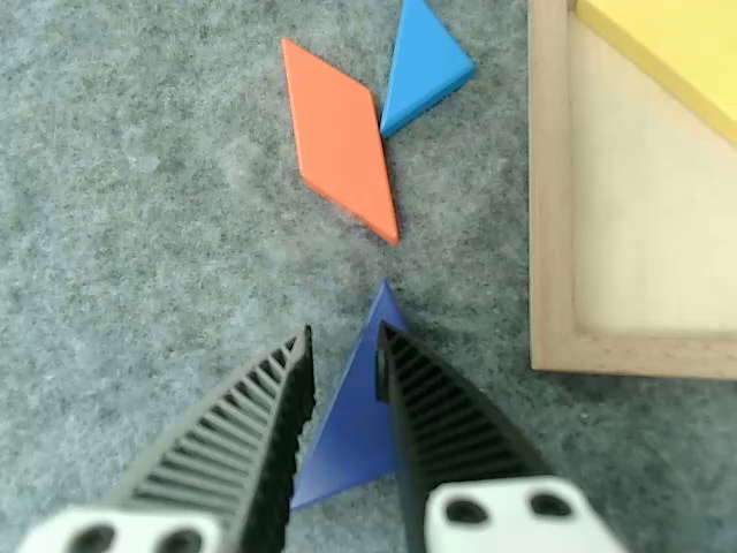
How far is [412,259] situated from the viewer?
0.504ft

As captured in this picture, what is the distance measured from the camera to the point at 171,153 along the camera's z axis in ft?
0.556

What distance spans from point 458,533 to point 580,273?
9.7cm

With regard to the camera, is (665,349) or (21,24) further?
(21,24)

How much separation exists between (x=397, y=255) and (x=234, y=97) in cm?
7.6

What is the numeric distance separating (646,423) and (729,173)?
7.5cm

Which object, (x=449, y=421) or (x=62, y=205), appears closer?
(x=449, y=421)

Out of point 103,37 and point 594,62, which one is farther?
point 103,37

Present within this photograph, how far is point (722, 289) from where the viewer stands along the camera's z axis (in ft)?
0.466

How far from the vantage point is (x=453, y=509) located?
2.99 inches

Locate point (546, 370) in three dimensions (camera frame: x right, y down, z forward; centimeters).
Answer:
(4.9, 2.5, 14.3)

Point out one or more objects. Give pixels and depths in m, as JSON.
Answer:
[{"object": "dark blue triangle", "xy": [344, 427], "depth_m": 0.138}]

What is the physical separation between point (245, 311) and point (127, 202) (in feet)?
0.179

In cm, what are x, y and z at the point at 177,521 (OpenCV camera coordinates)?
(-2.6, 3.4, 7.3)

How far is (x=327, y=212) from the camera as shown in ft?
0.523

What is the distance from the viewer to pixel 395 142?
6.38 inches

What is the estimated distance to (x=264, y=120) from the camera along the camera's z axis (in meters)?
0.169

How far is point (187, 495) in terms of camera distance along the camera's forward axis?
0.081 metres
